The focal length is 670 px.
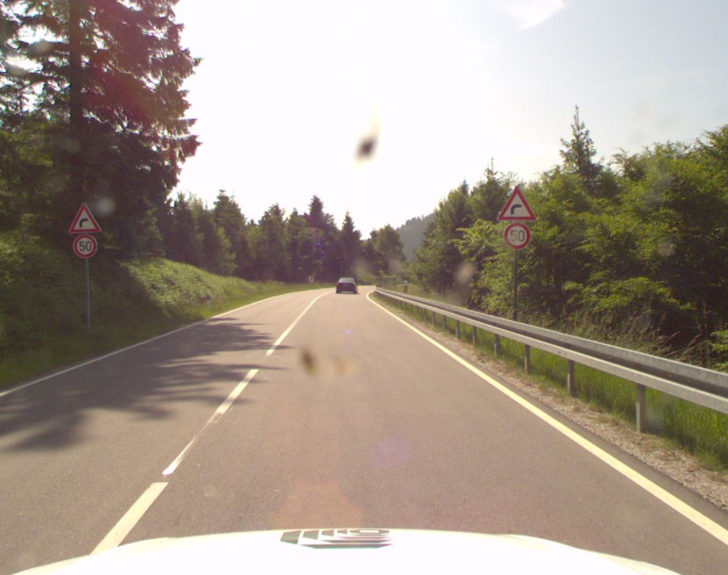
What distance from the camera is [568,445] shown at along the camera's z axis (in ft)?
19.7

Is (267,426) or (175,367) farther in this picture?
(175,367)

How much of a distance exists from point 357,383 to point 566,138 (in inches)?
1017

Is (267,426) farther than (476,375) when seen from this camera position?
No

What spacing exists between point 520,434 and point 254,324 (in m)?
15.1

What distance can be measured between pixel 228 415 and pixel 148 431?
3.20ft

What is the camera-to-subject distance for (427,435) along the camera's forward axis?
634cm

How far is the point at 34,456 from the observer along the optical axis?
19.1ft

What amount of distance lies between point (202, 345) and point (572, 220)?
13822mm

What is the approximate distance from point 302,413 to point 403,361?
15.3ft

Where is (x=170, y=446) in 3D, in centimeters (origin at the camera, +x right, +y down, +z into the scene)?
(-177, 143, 598)

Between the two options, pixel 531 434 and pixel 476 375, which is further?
pixel 476 375

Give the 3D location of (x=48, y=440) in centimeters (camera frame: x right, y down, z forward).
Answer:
(-311, 148, 638)

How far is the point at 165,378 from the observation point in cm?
1016

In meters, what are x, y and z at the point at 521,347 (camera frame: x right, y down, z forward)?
(2.73, 1.05, 11.97)

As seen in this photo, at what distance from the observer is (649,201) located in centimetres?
2134

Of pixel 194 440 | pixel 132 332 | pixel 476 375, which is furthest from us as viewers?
pixel 132 332

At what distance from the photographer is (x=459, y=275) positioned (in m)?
45.9

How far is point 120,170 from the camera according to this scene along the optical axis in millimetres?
27271

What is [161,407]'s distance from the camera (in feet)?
25.8

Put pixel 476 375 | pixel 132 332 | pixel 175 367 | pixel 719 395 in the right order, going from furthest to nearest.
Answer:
pixel 132 332 → pixel 175 367 → pixel 476 375 → pixel 719 395

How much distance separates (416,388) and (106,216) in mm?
21551

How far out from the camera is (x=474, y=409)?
7.62 metres
